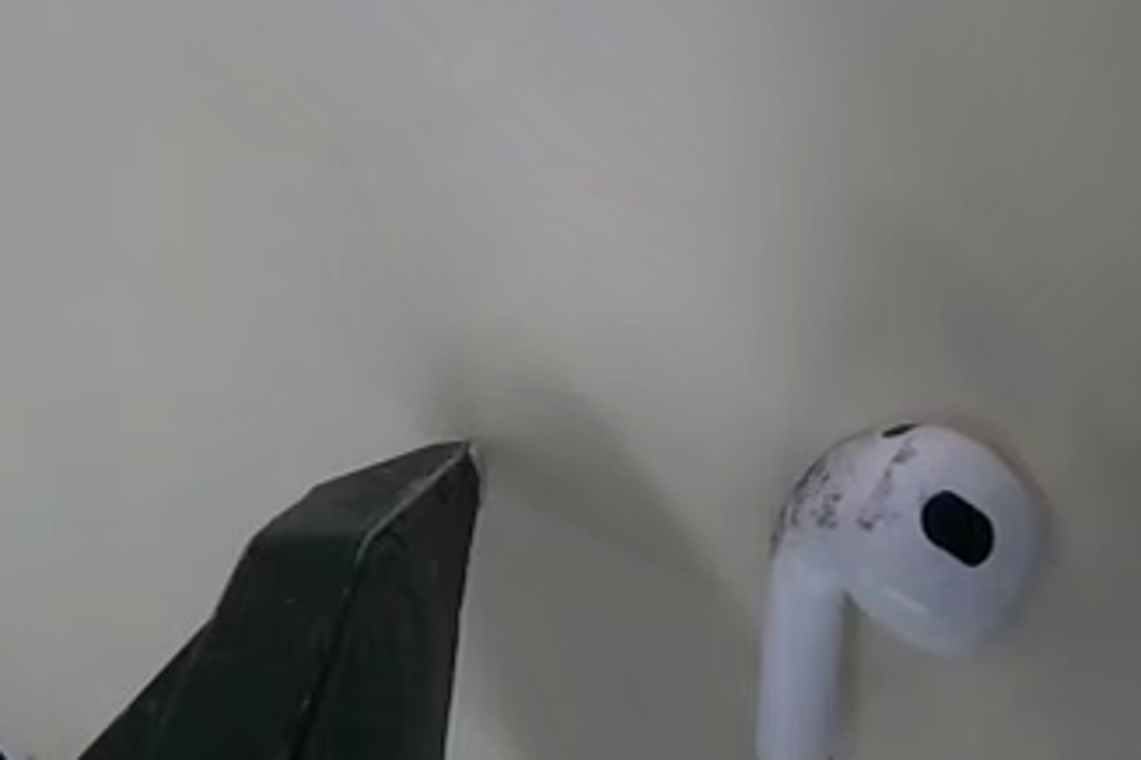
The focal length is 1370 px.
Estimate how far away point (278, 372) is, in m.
0.11
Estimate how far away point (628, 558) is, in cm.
10.7
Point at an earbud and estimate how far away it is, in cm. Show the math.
Location: (908, 527)
Opposite edges: (763, 661), (1007, 466)
Size in the image = √((1007 - 763)² + (661 - 466)²) = 312 px
True size ≈ 2.3 cm
Distance = focal length · true size / size in the image = 1370 · 2.3 / 312 = 10.1 cm
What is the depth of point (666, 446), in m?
0.10
